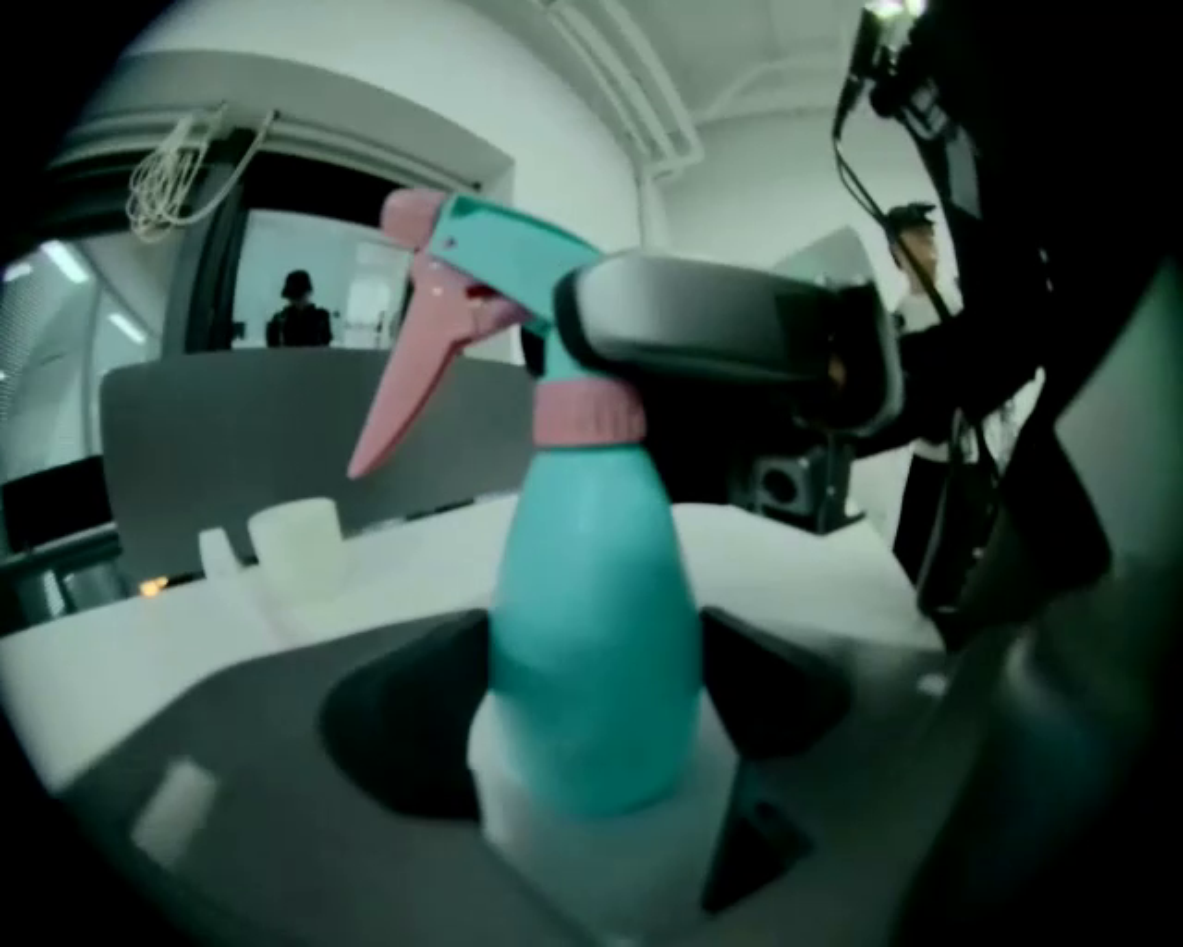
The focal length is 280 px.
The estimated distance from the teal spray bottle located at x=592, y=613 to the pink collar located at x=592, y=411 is 2 in.
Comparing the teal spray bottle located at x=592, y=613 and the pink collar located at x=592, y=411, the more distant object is the pink collar.
